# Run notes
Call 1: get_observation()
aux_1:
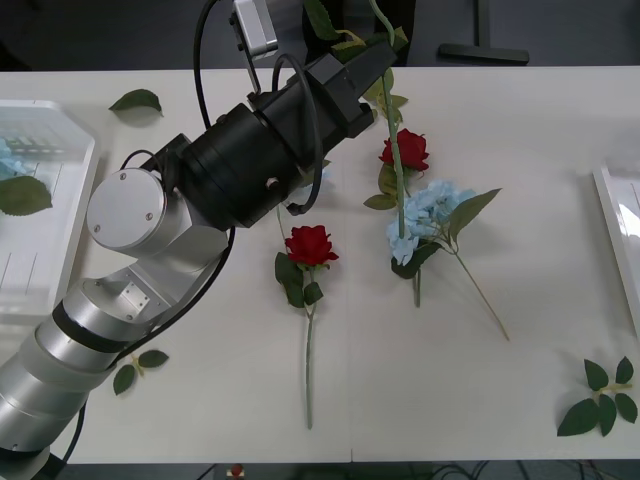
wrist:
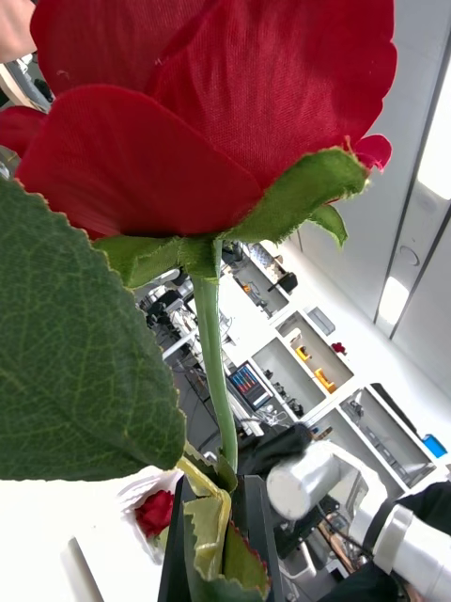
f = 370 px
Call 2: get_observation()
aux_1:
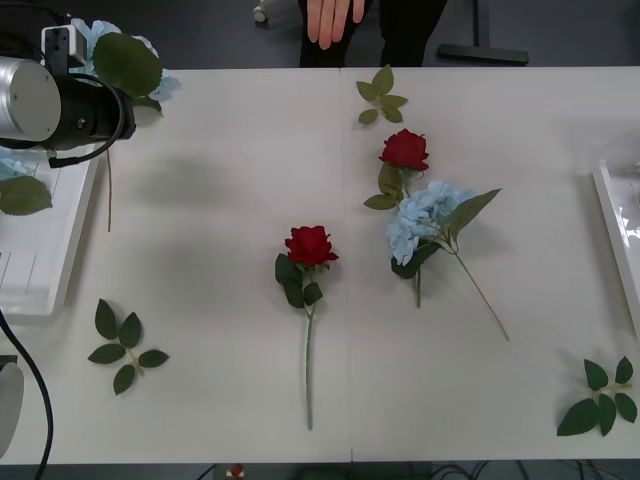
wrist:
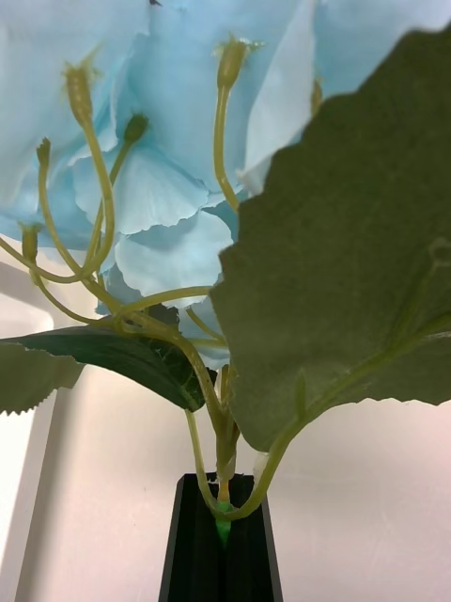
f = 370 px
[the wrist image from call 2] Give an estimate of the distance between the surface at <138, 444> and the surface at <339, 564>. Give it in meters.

0.17

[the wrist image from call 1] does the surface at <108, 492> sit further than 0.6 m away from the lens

Yep.

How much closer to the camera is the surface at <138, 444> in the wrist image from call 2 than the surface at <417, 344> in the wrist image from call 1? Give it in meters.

4.64

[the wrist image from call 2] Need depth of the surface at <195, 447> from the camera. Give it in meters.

0.26

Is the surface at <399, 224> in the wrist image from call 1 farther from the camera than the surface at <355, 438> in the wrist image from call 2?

Yep.

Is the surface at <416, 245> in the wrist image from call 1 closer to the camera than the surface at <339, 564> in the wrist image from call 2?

Nope.

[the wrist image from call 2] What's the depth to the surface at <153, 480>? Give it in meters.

0.26

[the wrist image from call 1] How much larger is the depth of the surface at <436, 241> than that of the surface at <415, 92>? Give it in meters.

0.81

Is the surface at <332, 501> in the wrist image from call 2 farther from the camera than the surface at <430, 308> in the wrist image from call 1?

Nope.

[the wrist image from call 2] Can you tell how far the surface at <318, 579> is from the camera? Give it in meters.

0.26

